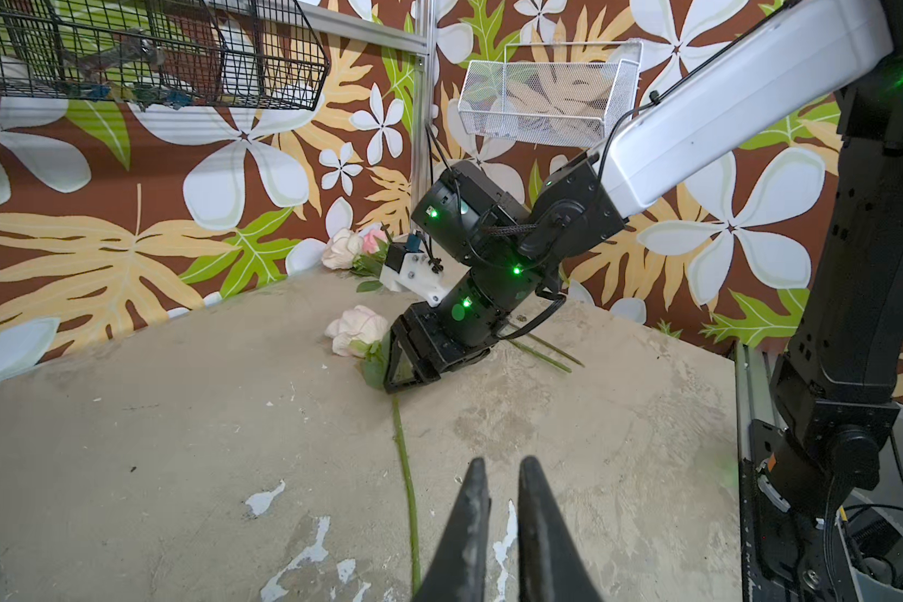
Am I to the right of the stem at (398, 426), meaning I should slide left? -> Yes
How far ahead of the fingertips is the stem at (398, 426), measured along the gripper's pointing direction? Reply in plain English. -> Around 22.1 centimetres to go.
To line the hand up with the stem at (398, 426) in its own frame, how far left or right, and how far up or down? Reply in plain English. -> Move 11.3 centimetres left and 23.1 centimetres down.
